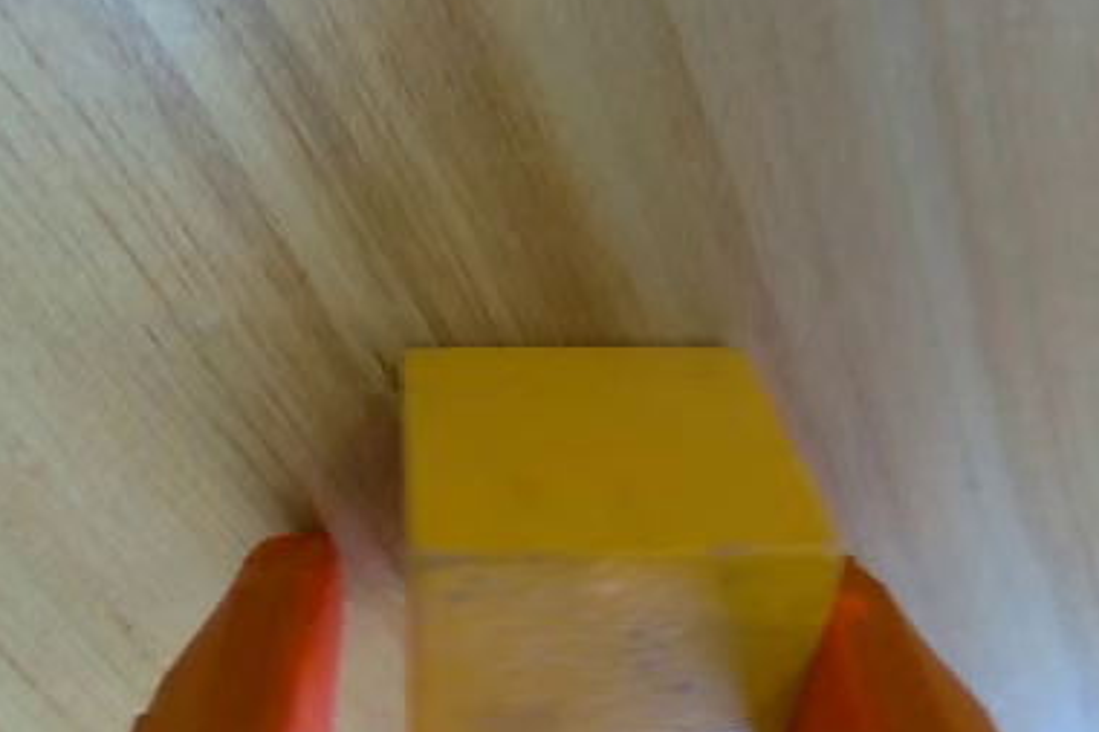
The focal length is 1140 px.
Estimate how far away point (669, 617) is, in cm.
10.9
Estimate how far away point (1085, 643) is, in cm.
17.4
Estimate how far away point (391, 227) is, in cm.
12.2
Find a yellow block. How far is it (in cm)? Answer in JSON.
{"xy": [623, 545], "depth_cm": 10.4}
